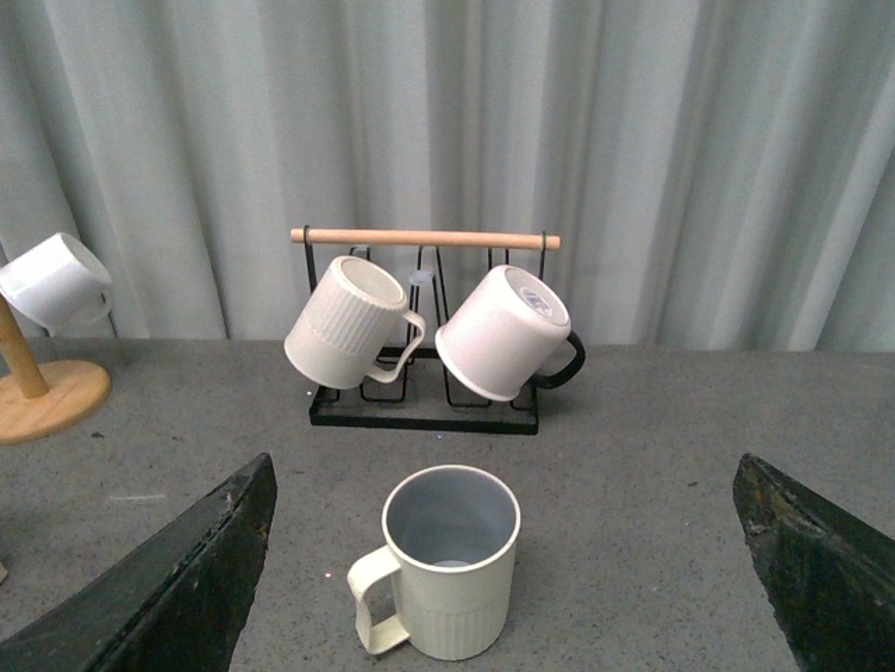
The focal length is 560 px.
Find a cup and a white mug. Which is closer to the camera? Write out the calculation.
Cup: at (449, 517), depth: about 38.9 cm
White mug: at (355, 307), depth: about 46.3 cm
Compare the depths: 38.9 < 46.3
Closer to the camera: cup
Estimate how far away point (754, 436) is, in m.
0.542
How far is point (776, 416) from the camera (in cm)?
57.2
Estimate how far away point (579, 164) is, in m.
0.628
